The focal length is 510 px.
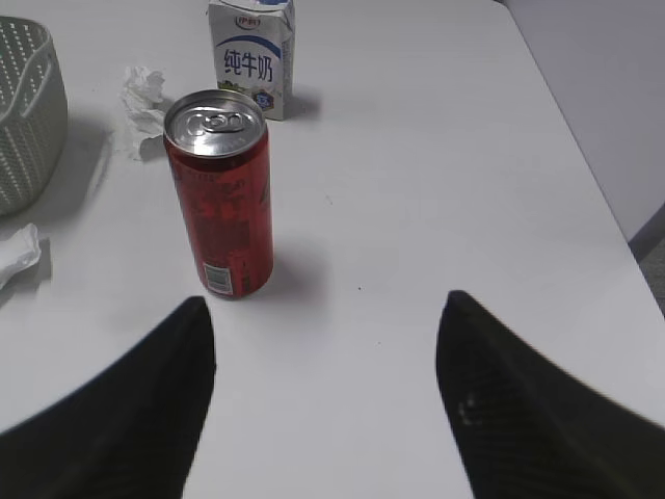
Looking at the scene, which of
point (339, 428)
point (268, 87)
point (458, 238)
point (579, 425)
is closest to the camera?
point (579, 425)

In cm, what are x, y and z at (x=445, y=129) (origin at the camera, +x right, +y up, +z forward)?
(10.3, 9.4, 47.6)

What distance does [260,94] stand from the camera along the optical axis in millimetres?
460

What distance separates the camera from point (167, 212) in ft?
1.31

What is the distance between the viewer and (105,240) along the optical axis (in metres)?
0.38

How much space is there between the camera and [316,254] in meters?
0.38

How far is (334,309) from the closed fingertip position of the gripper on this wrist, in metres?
0.23

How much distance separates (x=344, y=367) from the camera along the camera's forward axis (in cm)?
32.5

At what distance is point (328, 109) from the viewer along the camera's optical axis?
48.7 cm

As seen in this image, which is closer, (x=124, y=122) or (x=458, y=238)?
(x=458, y=238)

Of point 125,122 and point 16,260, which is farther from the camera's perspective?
point 125,122

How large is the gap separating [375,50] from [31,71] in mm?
329

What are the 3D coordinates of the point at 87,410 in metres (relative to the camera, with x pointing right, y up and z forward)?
(-0.036, -0.026, 0.075)

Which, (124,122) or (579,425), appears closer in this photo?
(579,425)

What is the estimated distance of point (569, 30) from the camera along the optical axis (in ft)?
1.61

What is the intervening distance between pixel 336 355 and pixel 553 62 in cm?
38.1

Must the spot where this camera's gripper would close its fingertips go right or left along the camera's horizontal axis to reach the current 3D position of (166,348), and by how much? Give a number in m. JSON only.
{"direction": "left", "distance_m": 0.029}

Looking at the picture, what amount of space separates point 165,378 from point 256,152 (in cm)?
18.2

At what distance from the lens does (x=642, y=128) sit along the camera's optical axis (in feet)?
1.30

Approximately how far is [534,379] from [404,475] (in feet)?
0.77

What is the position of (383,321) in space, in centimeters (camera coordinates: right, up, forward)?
(3.3, -6.2, 34.6)

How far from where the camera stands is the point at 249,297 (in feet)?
1.16

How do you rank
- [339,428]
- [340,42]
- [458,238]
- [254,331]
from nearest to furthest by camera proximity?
[339,428]
[254,331]
[458,238]
[340,42]

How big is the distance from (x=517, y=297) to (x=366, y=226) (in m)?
0.12

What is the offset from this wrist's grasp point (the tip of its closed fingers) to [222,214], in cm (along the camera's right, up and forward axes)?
(-5.9, 3.4, 15.5)

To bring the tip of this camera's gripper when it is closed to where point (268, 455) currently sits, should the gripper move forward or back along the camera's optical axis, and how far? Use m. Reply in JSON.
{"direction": "forward", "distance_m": 0.169}

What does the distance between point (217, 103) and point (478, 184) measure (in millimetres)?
246
